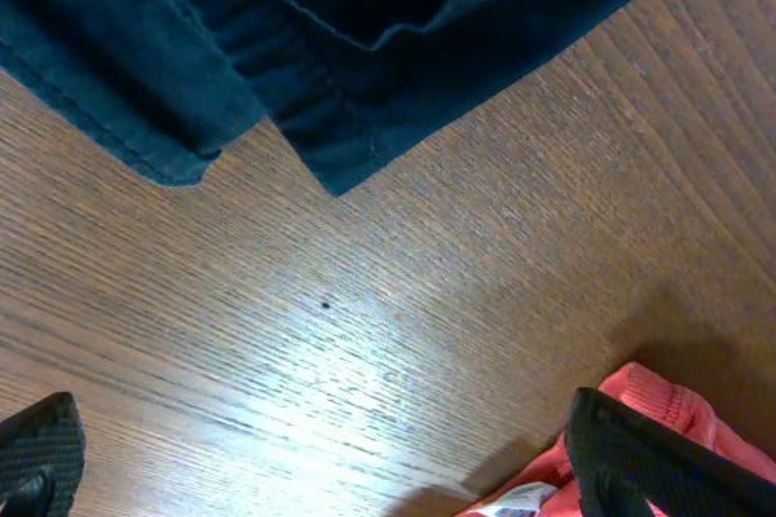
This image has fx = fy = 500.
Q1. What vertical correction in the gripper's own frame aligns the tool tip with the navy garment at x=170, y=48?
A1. Up by 2.5 in

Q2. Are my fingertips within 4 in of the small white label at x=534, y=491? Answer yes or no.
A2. No

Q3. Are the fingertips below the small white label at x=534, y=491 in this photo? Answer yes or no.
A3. No

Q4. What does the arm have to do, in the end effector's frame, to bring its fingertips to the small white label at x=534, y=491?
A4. Right by 3.6 in / down by 4.9 in / forward by 3.1 in

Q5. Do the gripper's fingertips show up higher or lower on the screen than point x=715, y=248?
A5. Lower

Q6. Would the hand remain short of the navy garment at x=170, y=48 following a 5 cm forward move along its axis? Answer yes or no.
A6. No

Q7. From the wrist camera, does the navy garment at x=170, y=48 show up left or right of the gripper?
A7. Left

